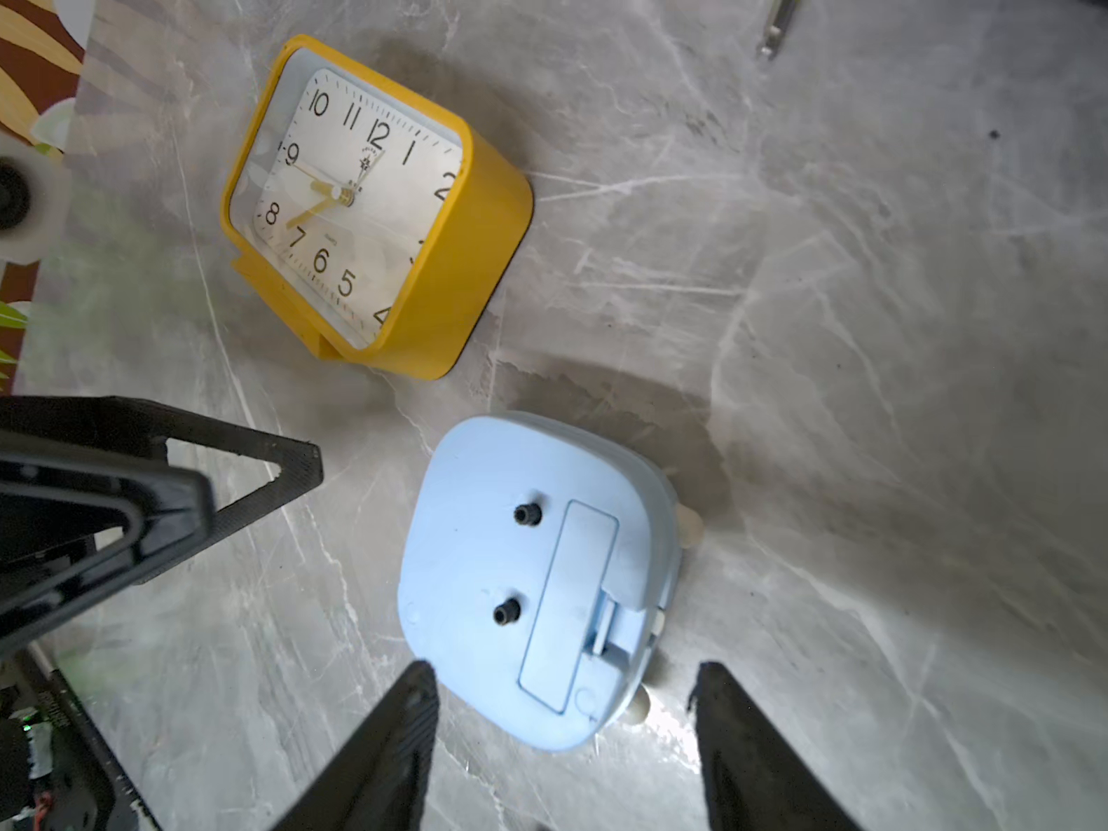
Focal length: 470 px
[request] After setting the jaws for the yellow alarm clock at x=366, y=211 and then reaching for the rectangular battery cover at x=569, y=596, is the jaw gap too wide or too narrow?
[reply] Too wide.
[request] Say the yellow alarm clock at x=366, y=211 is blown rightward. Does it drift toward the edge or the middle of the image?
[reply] The middle.
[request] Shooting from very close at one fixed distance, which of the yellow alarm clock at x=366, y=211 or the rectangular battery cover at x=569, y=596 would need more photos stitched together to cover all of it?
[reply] The yellow alarm clock.
